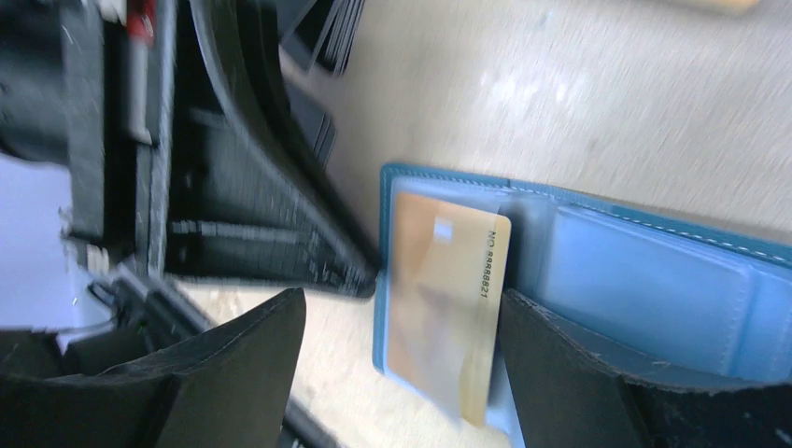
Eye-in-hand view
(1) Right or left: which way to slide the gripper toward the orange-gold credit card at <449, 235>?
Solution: right
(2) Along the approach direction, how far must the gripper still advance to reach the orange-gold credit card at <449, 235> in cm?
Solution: 2.3 centimeters
